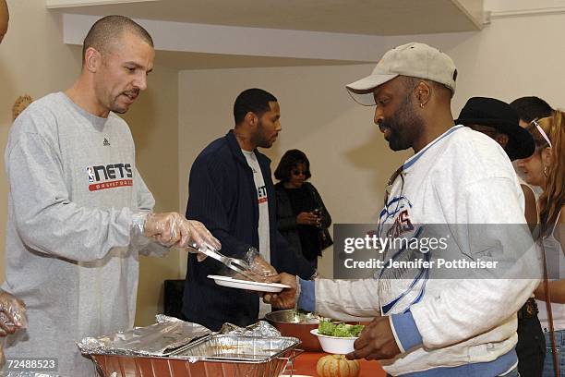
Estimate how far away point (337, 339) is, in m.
2.59
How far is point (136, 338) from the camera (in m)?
1.96
